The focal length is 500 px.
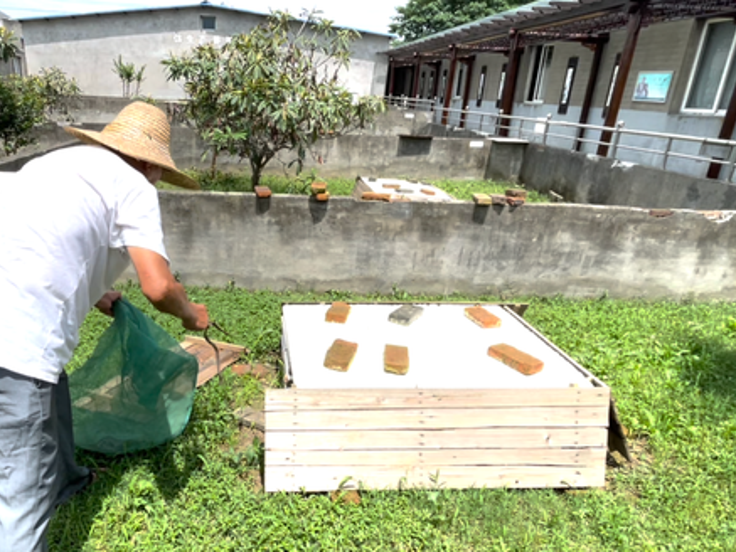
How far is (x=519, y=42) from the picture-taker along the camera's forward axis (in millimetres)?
13890

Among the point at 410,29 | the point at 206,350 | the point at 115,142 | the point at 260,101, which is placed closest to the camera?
the point at 115,142

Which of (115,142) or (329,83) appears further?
(329,83)

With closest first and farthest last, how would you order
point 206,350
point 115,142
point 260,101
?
point 115,142
point 206,350
point 260,101

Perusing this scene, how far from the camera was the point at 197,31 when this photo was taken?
651 inches

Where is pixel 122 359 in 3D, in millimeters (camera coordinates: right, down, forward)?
(-1139, 385, 2198)

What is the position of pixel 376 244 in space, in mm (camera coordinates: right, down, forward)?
(62, -289, 4636)

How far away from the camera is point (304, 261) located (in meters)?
4.58

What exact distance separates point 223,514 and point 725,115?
10.9 metres

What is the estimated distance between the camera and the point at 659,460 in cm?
292

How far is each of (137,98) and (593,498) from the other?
10.6 meters

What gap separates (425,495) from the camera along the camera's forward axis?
2445mm

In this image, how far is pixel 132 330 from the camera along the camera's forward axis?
83.7 inches

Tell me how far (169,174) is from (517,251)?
3.60 meters

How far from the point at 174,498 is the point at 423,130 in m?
14.8

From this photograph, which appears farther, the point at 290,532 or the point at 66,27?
the point at 66,27

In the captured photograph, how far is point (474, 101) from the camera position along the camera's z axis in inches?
848

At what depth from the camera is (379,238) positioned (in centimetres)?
462

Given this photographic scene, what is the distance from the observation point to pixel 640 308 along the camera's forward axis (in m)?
4.82

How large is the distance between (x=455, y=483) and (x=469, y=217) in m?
2.69

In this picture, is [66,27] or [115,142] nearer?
[115,142]

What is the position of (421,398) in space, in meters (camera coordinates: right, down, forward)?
(0.26, 0.61, 2.51)

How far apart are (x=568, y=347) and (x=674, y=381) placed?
0.68 meters
